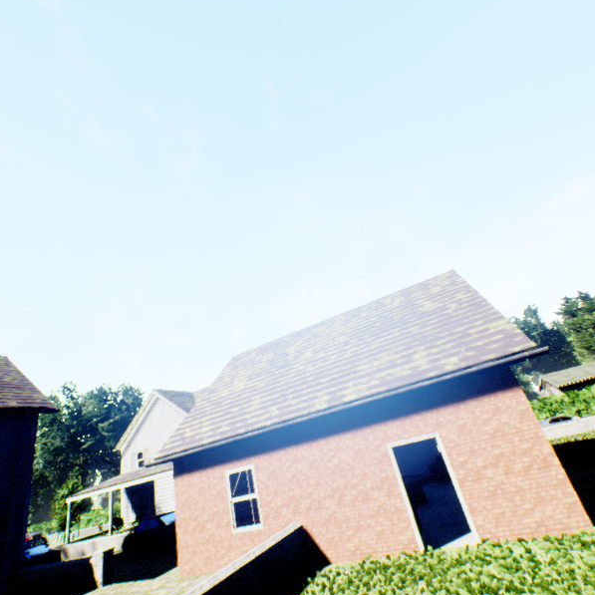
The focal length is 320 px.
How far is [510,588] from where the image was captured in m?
4.50

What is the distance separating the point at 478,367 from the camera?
7.07 meters

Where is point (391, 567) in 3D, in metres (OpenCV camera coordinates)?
(1.89, 5.49, 6.27)

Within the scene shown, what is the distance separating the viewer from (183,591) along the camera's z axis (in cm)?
764

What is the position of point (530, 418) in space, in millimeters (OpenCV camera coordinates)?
(4953, 2612, 6744)

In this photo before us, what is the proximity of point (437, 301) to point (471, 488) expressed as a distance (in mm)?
6100

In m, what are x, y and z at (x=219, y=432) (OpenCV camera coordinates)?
(-2.46, 4.33, 9.94)

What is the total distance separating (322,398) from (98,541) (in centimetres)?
2324

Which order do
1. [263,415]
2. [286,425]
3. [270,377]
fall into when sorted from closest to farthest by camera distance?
[286,425] < [263,415] < [270,377]

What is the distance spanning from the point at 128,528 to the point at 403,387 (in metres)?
30.7

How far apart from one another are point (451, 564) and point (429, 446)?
1131 centimetres

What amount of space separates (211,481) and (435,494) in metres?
8.49

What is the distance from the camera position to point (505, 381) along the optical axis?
7.14 m

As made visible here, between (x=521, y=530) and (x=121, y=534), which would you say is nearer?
(x=521, y=530)

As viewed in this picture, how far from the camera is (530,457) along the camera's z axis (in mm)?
6532

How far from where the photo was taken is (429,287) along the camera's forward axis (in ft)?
42.2

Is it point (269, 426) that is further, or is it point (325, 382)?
point (325, 382)

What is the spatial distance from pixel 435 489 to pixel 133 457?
28.9 m

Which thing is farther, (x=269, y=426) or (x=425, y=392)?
(x=269, y=426)

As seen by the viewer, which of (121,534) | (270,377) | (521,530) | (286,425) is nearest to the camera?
(521,530)

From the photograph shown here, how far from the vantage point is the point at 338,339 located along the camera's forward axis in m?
12.3

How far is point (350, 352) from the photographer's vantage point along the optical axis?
1080 centimetres

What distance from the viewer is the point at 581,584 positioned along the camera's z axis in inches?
168
